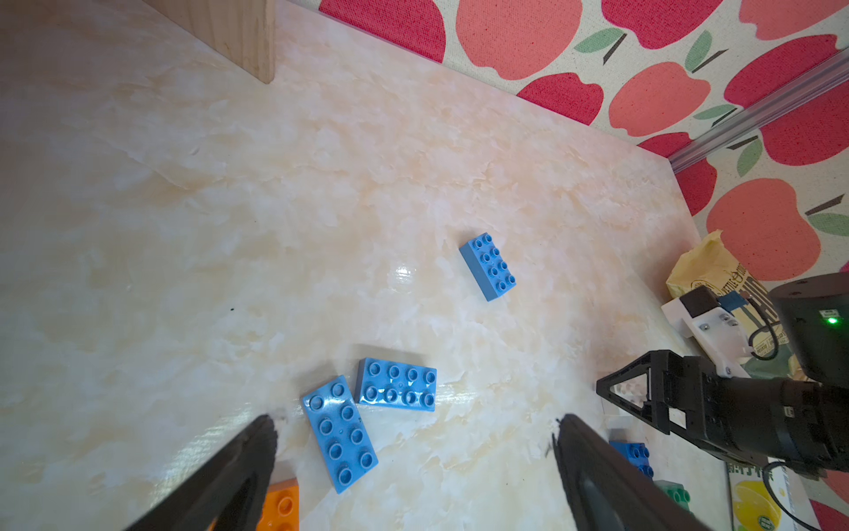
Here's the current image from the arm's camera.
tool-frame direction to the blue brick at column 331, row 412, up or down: down
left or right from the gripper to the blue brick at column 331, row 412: left
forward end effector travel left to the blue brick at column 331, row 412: 3.2 inches
